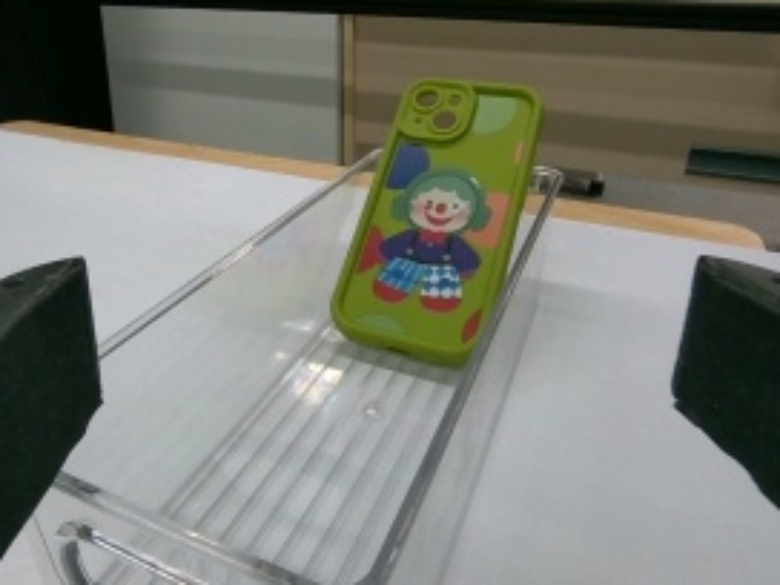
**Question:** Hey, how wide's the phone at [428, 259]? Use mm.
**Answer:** Close to 75 millimetres.

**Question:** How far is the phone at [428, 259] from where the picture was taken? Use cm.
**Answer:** Its depth is about 29.5 centimetres.

